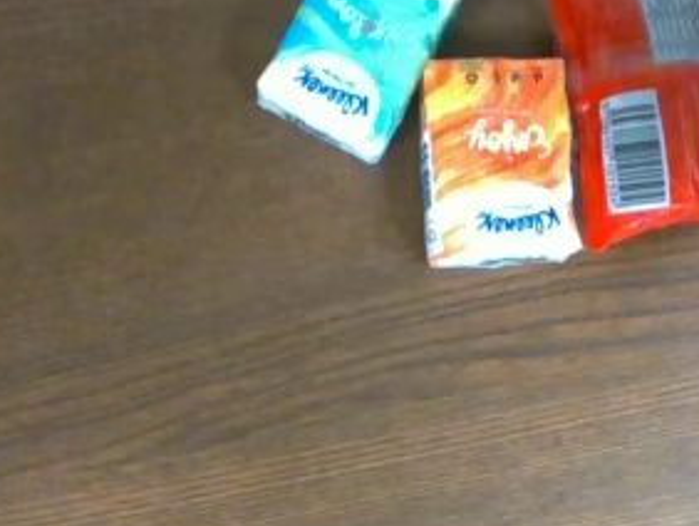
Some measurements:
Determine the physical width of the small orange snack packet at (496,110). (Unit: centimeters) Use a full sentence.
To fit around the small orange snack packet at (496,110), the fingers should spread 5.5 centimeters.
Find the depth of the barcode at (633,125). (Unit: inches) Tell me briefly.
The depth of the barcode at (633,125) is 11.5 inches.
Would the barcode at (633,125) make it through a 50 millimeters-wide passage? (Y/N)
Y.
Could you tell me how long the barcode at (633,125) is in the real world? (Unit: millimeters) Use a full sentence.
The physical length of the barcode at (633,125) comes to roughly 42 millimeters.
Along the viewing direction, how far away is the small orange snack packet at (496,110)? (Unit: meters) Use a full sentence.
Seen from the camera, the small orange snack packet at (496,110) lies at a depth of 0.295 meters.
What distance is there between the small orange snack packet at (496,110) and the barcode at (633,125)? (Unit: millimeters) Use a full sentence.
Taking depth into account, the small orange snack packet at (496,110) and the barcode at (633,125) are 50 millimeters apart.
